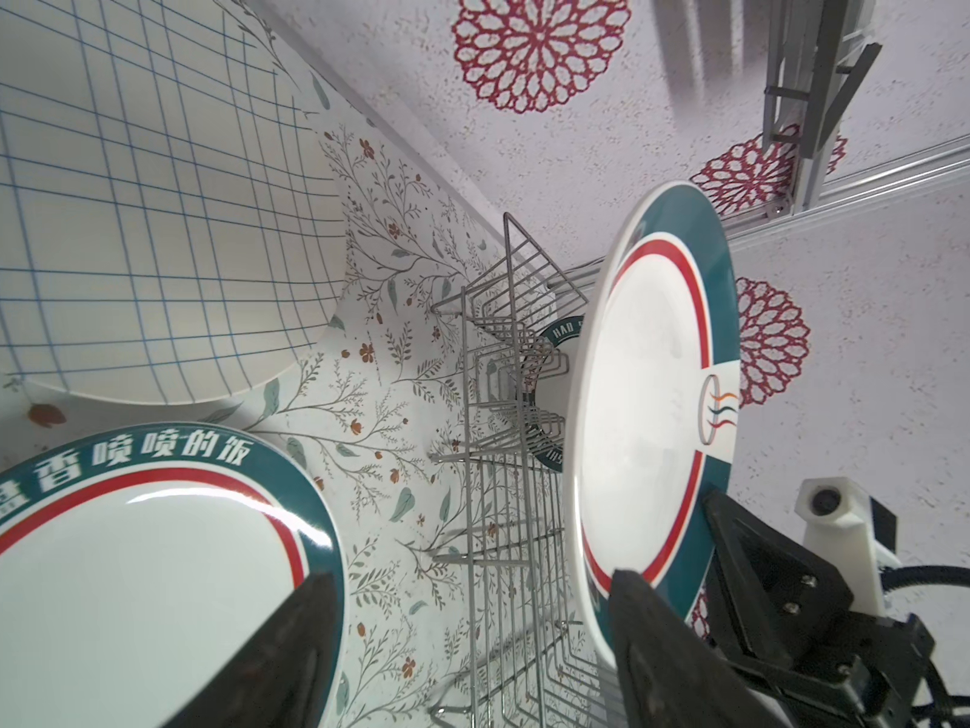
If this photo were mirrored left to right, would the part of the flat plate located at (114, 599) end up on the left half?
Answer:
No.
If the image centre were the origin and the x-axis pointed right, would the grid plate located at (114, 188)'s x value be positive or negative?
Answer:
Negative.
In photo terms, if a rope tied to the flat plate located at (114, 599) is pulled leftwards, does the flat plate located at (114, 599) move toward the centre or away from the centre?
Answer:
Away from the centre.
